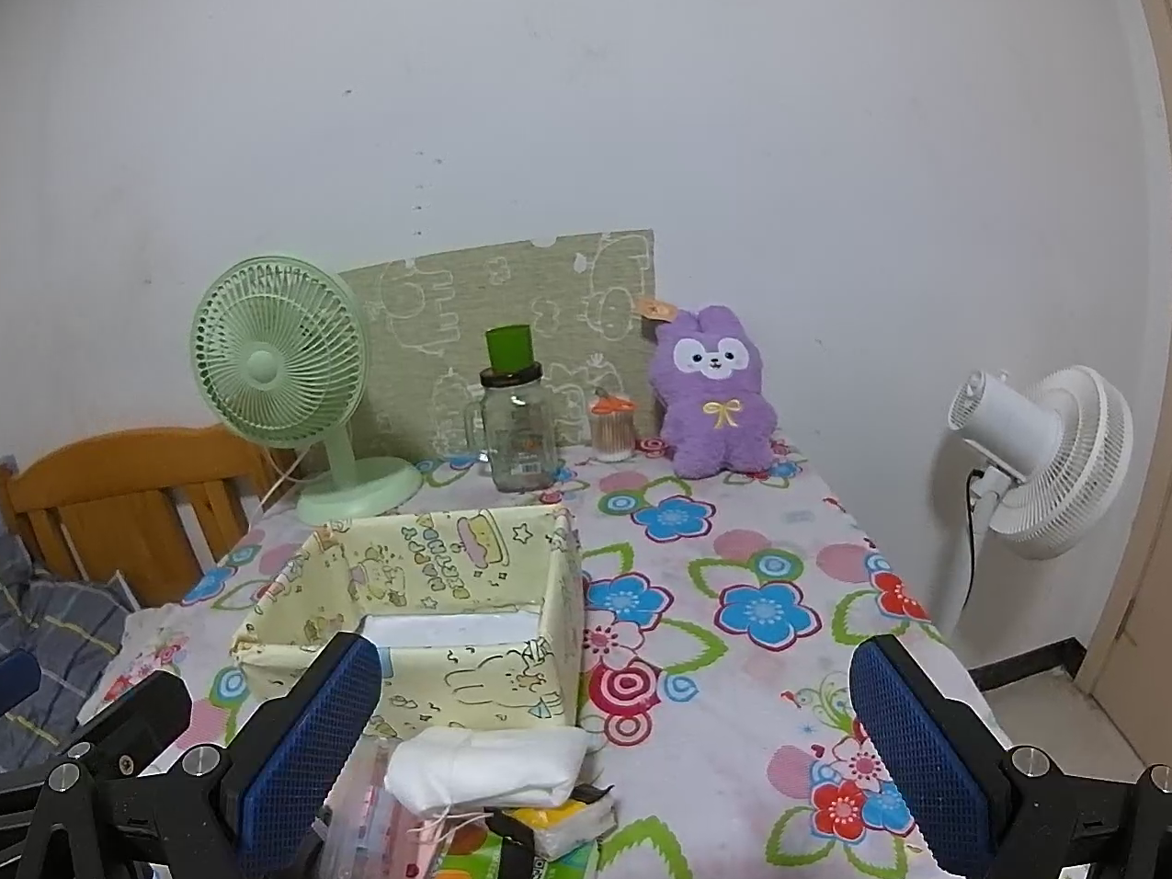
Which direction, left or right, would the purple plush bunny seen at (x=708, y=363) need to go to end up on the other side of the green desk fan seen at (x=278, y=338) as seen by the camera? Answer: Left
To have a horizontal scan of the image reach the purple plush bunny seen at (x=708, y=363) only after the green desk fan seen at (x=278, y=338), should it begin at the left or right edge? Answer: Left
